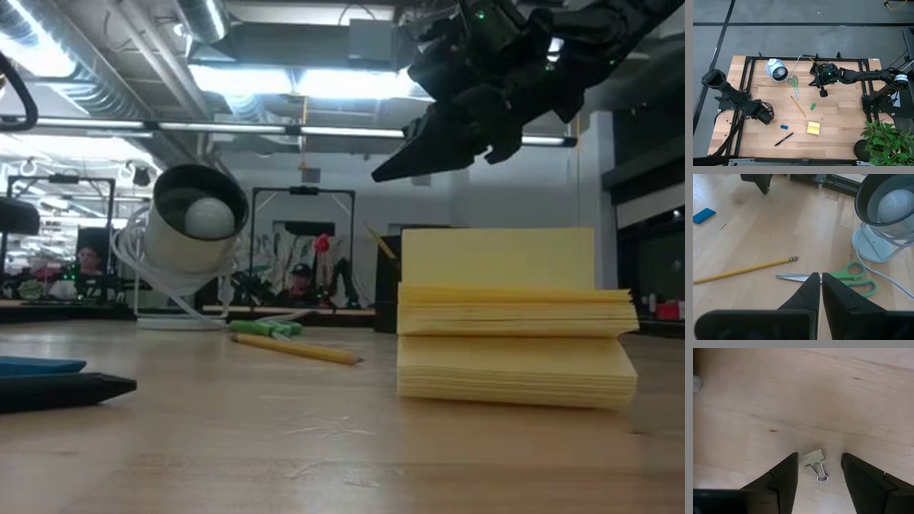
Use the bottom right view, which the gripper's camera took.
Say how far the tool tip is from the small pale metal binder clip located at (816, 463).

About 4 mm from the small pale metal binder clip located at (816, 463).

